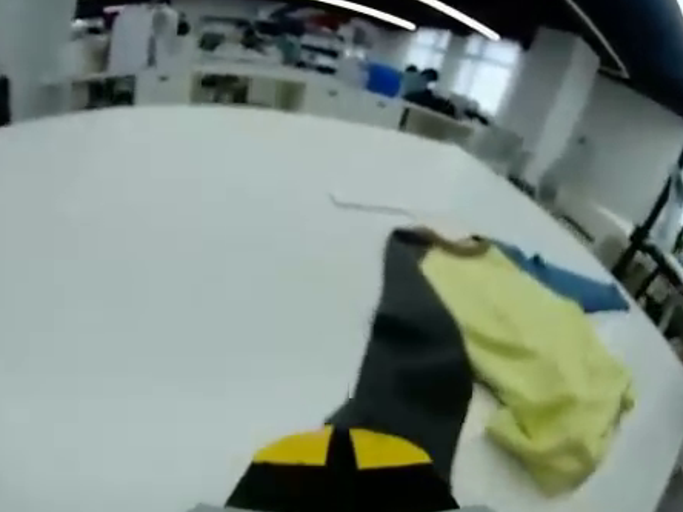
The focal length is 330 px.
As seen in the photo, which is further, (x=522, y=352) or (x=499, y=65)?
(x=499, y=65)

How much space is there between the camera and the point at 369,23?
4857 millimetres

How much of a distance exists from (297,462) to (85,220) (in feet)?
1.262

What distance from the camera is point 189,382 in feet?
0.647

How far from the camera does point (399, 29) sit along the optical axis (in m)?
5.024

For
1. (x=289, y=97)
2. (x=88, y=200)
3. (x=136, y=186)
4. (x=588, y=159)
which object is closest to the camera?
(x=88, y=200)

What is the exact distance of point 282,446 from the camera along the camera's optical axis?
92 millimetres

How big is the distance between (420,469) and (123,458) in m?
0.178

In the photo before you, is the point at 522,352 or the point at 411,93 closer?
the point at 522,352

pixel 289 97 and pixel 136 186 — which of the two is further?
pixel 289 97

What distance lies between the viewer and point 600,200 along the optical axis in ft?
11.424

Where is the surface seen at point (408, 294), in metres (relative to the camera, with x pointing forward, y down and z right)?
(0.328, 0.039, 0.068)

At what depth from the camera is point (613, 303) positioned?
0.498 m

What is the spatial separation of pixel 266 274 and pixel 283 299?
36 millimetres

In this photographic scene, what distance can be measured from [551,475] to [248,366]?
10.30 inches

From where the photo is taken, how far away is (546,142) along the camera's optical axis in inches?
136.37

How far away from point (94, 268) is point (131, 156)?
1.038ft

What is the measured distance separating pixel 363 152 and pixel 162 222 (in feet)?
1.700

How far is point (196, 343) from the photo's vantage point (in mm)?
224

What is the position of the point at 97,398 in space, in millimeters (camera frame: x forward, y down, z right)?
(160, 92, -167)

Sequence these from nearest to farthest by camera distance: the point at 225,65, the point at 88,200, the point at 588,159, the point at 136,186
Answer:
the point at 88,200 < the point at 136,186 < the point at 225,65 < the point at 588,159

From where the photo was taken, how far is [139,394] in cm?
17.6

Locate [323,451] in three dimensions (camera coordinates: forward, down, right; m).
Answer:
(0.090, 0.061, -0.006)
